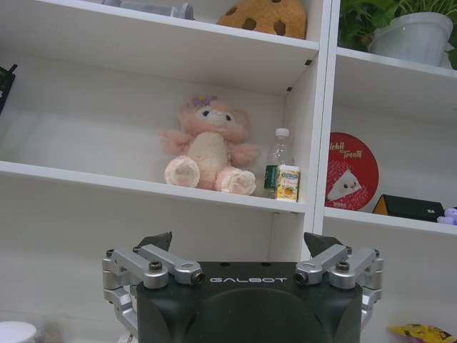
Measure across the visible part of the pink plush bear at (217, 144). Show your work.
Real size ≈ 23.7 cm
Edge pixels: (161, 137), (258, 149)
Size in the image = √((258 − 161)² + (149 − 137)²) = 98 px
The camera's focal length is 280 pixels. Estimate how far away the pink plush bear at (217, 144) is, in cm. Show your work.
Depth = focal length × real size / size in the image = 280 × 23.7 / 98 = 67.7 cm
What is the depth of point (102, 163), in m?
0.76
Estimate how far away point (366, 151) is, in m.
0.75
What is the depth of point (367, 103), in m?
0.79
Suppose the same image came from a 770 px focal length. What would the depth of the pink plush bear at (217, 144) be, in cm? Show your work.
Depth = focal length × real size / size in the image = 770 × 23.7 / 98 = 186.2 cm
